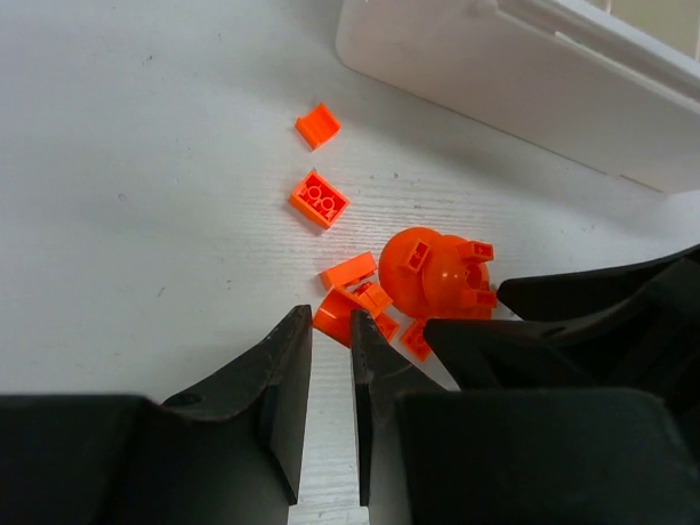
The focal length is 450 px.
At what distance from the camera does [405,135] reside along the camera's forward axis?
0.792ft

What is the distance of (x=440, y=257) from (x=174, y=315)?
12.6 cm

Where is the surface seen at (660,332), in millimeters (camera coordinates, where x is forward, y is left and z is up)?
(105, -75, -17)

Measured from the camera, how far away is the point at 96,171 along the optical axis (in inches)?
7.74

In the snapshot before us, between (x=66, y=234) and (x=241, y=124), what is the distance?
3.60 inches

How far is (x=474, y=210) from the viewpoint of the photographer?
247mm

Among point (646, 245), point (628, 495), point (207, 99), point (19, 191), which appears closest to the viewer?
point (628, 495)

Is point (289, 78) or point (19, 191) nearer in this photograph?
point (19, 191)

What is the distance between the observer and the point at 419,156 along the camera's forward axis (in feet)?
0.794

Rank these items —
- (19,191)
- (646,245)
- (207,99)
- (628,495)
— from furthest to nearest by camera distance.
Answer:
(646,245) > (207,99) > (19,191) > (628,495)

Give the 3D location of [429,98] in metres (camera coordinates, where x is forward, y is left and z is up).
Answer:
(0.243, -0.044, 0.089)

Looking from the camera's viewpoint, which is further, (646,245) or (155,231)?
(646,245)

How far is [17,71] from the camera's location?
194 mm

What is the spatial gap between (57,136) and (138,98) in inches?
1.50

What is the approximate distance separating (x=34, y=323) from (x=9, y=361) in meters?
0.017

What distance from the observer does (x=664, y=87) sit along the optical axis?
0.185m

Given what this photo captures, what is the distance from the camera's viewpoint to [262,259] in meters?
0.211

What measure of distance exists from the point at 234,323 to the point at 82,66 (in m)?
0.134

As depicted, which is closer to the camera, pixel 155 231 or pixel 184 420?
pixel 184 420

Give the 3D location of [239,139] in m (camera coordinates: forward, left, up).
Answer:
(0.216, 0.053, 0.059)

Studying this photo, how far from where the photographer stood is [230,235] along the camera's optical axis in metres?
0.209

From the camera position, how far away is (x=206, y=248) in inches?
8.07

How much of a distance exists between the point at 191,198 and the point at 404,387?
159 millimetres
